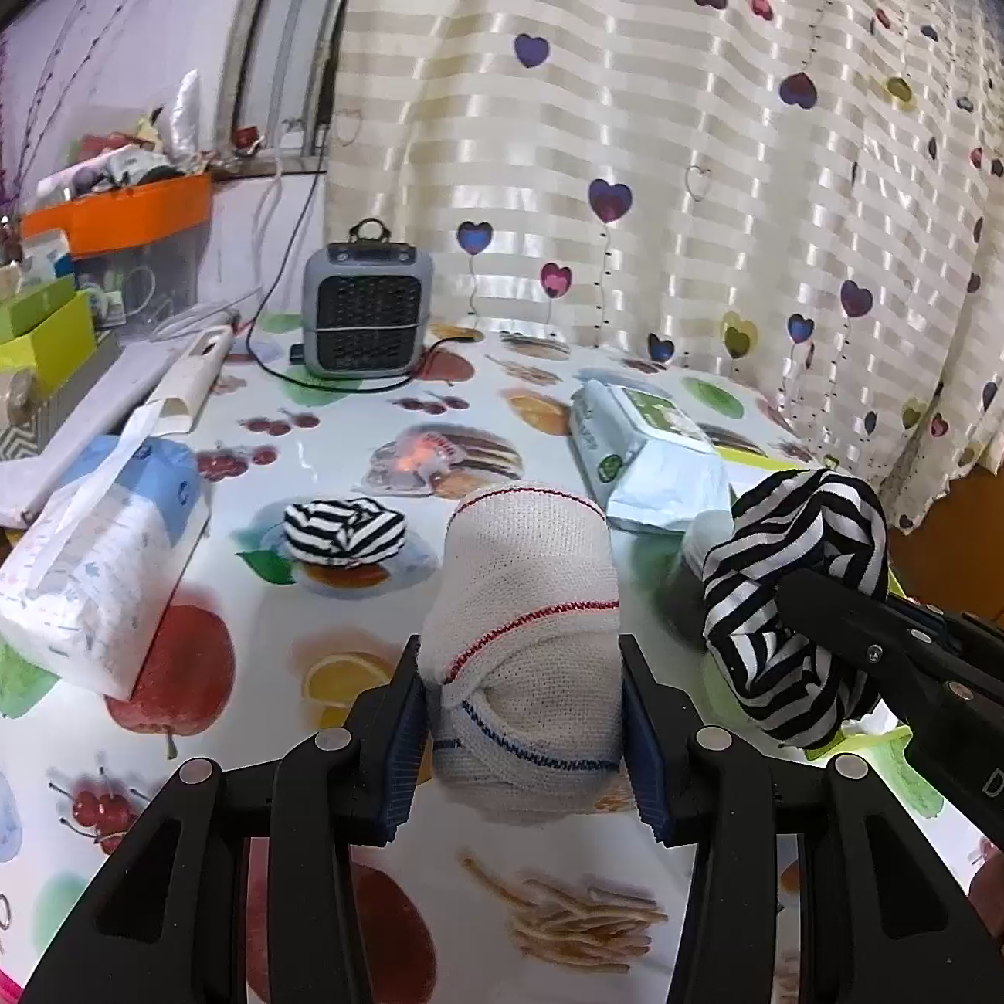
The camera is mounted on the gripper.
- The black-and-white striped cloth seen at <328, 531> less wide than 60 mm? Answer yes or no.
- yes
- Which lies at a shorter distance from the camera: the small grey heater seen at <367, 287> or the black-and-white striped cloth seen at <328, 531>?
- the black-and-white striped cloth
